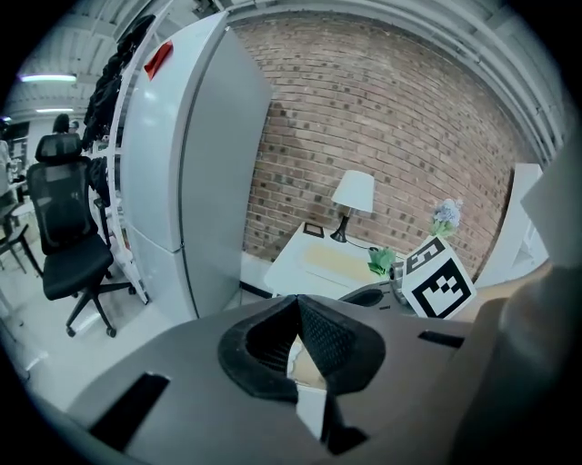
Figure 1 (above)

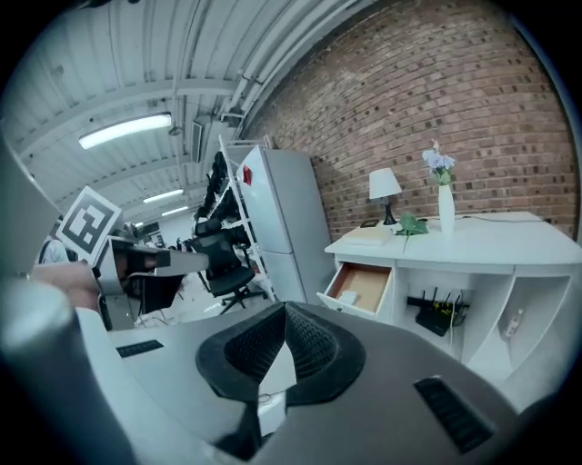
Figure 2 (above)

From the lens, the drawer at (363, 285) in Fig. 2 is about 27 inches away.
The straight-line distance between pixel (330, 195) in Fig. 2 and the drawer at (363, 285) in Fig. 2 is 35 inches.
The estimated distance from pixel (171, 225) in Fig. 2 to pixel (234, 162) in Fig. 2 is 167 inches.
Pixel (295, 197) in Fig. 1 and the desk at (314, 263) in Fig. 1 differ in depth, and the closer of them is the desk at (314, 263) in Fig. 1.
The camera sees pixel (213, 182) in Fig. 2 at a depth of 65 inches.
